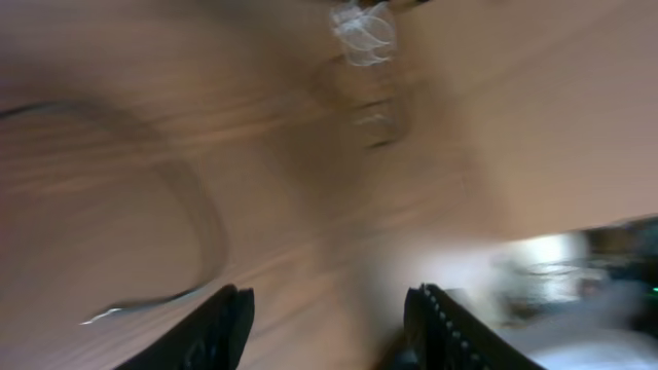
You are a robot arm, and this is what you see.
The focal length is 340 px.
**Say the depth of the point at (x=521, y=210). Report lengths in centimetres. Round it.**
83 centimetres.

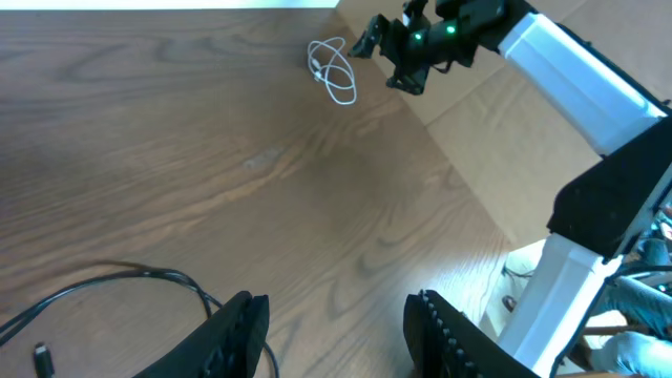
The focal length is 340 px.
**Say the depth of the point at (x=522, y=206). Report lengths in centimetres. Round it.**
86 centimetres.

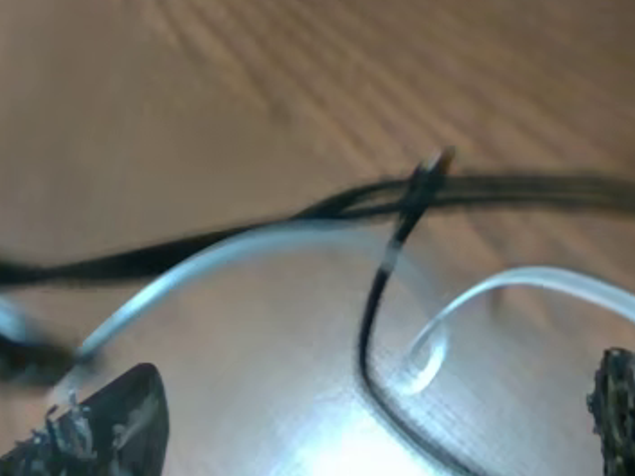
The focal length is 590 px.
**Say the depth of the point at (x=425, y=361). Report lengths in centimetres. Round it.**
25 centimetres.

